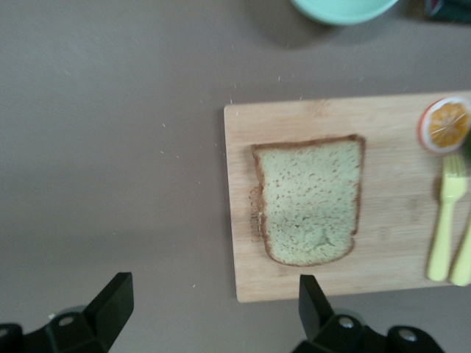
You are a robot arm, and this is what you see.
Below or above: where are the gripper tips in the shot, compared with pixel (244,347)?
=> Above
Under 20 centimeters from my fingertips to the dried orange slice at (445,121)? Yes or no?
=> No
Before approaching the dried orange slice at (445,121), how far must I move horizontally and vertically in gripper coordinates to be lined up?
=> Right: 22.8 centimeters, up: 10.2 centimeters
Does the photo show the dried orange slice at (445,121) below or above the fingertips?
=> Above
